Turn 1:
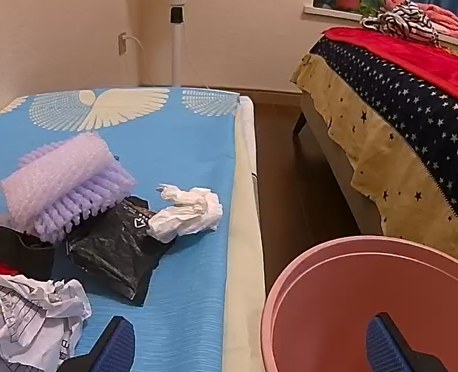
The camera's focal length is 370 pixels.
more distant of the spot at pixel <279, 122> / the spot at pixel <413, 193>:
spot at pixel <279, 122>
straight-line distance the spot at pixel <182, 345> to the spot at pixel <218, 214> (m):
0.118
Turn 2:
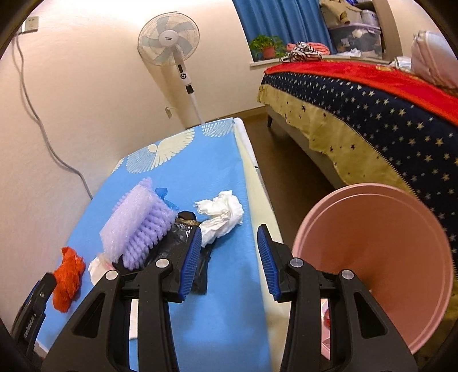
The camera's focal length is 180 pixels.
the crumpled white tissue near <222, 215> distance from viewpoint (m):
0.180
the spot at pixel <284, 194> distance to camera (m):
0.763
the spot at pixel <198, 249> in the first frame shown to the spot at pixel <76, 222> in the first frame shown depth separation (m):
0.037
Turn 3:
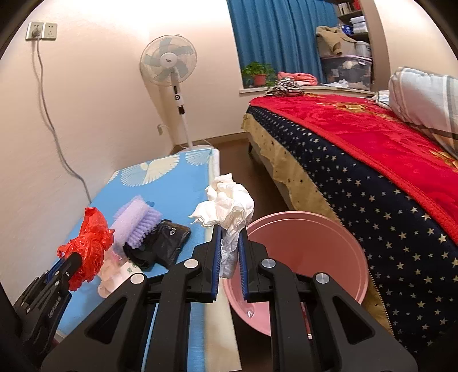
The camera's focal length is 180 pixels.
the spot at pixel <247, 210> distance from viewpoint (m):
0.119
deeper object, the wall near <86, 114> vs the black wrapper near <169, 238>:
wall
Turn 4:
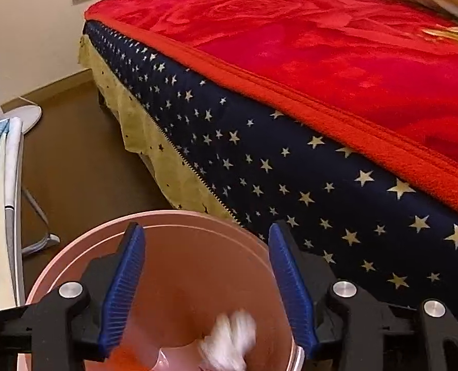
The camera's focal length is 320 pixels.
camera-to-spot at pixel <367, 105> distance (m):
0.179
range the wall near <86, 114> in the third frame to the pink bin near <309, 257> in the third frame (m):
0.882
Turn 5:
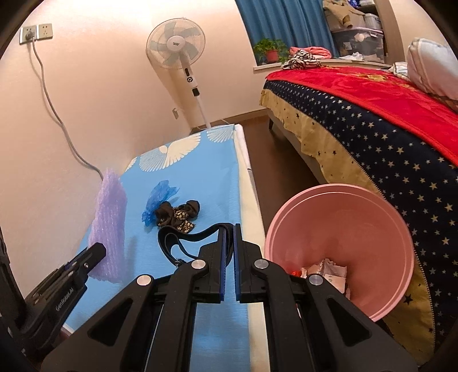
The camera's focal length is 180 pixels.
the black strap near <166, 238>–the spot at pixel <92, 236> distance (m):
0.111
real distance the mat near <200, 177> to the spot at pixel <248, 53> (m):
1.437
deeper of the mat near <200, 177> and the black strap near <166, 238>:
mat
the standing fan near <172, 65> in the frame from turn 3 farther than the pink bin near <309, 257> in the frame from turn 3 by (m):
0.655
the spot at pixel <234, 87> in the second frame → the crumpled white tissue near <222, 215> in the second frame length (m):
1.486
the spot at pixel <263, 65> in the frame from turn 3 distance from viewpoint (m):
1.555
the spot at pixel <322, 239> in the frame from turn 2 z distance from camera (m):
0.228
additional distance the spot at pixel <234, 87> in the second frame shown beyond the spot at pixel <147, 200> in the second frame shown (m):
1.192
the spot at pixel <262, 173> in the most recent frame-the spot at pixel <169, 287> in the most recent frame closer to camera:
spot at pixel <169, 287> in the most recent frame
